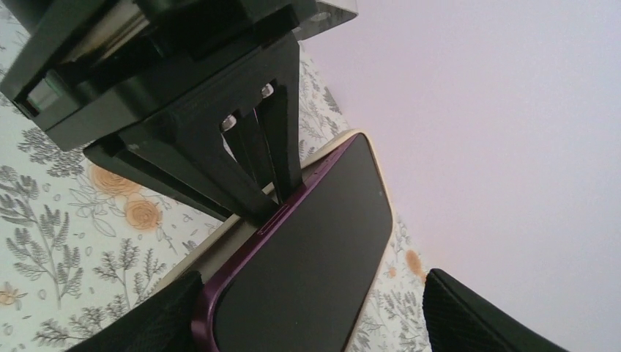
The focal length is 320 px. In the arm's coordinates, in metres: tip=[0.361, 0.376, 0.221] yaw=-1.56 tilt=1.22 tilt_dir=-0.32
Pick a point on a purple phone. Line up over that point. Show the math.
Purple phone: at (283, 296)
Going straight down, the gripper lands at: (288, 301)
Error right in the image: about -0.003 m
Error up in the image: about 0.001 m
Image right, in the arm's axes = (cos(yaw), sin(yaw)) = (cos(-1.56), sin(-1.56)) = (0.011, -1.000)
Image up, in the arm's axes = (-sin(yaw), cos(yaw)) = (1.000, 0.011)
Move = error right * image right + error up * image up = -0.003 * (0.011, -1.000) + 0.001 * (1.000, 0.011) = (0.001, 0.003) m
Goal = tip + move = (0.361, 0.376) + (0.001, 0.003) = (0.362, 0.379) m
Length of the move = sqrt(0.001^2 + 0.003^2) = 0.003 m
Already lined up (within 0.02 m)? 0.003 < 0.02, so yes
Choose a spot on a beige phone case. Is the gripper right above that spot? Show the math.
Beige phone case: at (214, 251)
Going straight down, the gripper lands at: (288, 301)
Error right in the image: about -0.028 m
Error up in the image: about 0.011 m
Image right, in the arm's axes = (cos(yaw), sin(yaw)) = (cos(-1.56), sin(-1.56)) = (0.011, -1.000)
Image up, in the arm's axes = (-sin(yaw), cos(yaw)) = (1.000, 0.011)
Move = error right * image right + error up * image up = -0.028 * (0.011, -1.000) + 0.011 * (1.000, 0.011) = (0.011, 0.028) m
Goal = tip + move = (0.361, 0.376) + (0.011, 0.028) = (0.372, 0.404) m
Length of the move = sqrt(0.011^2 + 0.028^2) = 0.030 m
Lined up (within 0.02 m)? 0.030 >= 0.02, so no
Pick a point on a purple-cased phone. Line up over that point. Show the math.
Purple-cased phone: at (225, 274)
Going straight down, the gripper lands at: (288, 301)
Error right in the image: about -0.028 m
Error up in the image: about 0.000 m
Image right, in the arm's axes = (cos(yaw), sin(yaw)) = (cos(-1.56), sin(-1.56)) = (0.011, -1.000)
Image up, in the arm's axes = (-sin(yaw), cos(yaw)) = (1.000, 0.011)
Move = error right * image right + error up * image up = -0.028 * (0.011, -1.000) + 0.000 * (1.000, 0.011) = (0.000, 0.028) m
Goal = tip + move = (0.361, 0.376) + (0.000, 0.028) = (0.361, 0.404) m
Length of the move = sqrt(0.000^2 + 0.028^2) = 0.028 m
Already lined up (within 0.02 m)? 0.028 >= 0.02, so no
